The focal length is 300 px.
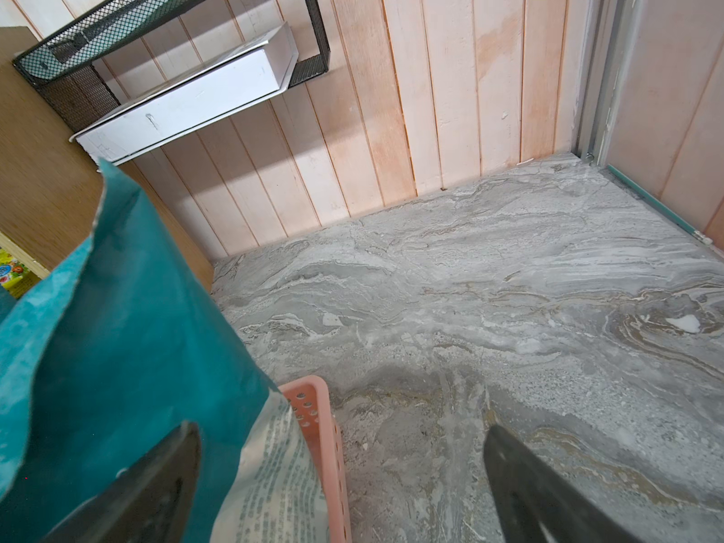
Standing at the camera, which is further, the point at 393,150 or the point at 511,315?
the point at 393,150

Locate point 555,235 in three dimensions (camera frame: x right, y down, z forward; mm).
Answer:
(253, -44, 418)

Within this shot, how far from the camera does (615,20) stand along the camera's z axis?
0.409 m

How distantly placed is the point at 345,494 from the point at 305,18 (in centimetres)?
52.6

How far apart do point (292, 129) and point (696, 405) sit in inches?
21.38

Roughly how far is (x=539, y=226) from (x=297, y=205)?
396mm

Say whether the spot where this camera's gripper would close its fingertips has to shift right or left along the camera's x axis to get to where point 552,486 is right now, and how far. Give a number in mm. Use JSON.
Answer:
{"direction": "right", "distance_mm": 50}

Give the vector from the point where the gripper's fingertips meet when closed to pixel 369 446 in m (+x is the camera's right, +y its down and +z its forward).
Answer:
(0.012, 0.111, 0.206)

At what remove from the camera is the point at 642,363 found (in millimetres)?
290

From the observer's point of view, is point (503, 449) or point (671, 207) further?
point (671, 207)

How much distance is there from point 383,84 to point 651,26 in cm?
32.3

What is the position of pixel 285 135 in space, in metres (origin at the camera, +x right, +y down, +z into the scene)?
(-0.129, -0.211, 0.493)

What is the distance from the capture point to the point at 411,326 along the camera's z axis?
15.08 inches

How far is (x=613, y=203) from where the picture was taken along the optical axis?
42.7cm

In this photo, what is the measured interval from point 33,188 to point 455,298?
0.461 meters

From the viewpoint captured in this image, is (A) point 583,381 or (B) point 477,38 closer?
(A) point 583,381

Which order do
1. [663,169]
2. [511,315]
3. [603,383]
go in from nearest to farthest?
[603,383], [511,315], [663,169]

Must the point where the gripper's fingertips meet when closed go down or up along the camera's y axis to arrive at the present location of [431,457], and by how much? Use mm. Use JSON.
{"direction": "down", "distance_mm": 107}

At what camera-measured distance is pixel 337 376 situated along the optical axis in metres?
0.364

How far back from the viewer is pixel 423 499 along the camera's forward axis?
0.859 ft

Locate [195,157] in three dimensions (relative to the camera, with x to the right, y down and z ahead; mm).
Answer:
(-286, -181, 497)

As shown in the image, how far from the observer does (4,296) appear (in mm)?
142

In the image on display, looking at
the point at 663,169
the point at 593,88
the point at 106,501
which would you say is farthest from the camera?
the point at 593,88

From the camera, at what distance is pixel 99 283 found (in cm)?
8.3

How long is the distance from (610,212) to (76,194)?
2.118 feet

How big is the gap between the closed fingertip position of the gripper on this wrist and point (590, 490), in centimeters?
25.0

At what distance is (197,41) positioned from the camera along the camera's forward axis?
40.5cm
